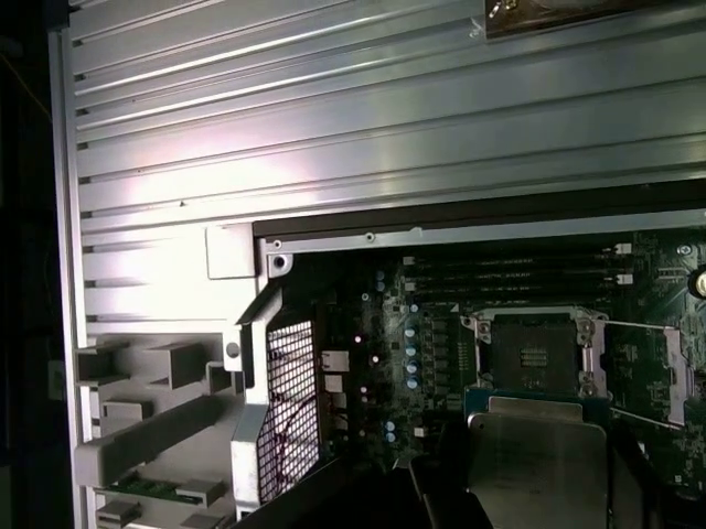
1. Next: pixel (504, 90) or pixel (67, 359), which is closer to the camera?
Pixel (504, 90), I think.
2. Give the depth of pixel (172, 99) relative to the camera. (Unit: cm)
Around 42.2 centimetres.
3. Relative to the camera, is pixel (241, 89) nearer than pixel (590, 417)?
no
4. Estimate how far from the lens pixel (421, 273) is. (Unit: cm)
That's 31.8 centimetres.
